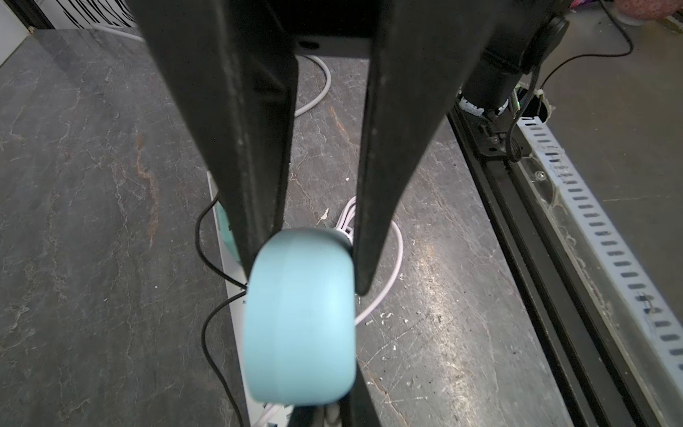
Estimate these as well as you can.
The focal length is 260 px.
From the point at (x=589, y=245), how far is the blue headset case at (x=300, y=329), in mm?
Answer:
362 mm
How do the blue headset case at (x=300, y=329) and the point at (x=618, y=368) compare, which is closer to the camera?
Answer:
The blue headset case at (x=300, y=329)
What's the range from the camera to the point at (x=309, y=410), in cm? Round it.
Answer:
7 cm
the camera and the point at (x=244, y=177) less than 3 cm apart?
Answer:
No
